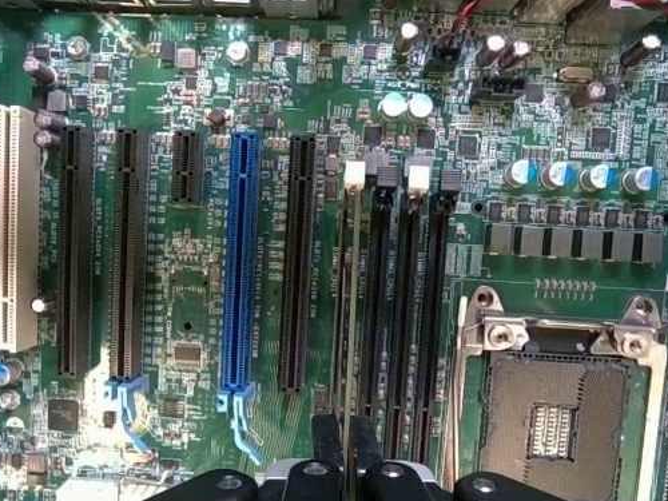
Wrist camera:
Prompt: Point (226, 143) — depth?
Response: The distance from the camera to point (226, 143) is 18.9 cm.

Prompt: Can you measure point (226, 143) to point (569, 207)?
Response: The 3D distance between point (226, 143) and point (569, 207) comes to 12.4 cm.

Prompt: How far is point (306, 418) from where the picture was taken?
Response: The distance between the lens and point (306, 418) is 19.1 cm.

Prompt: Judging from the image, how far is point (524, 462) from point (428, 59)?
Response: Measured point to point, point (524, 462) and point (428, 59) are 14.8 cm apart.

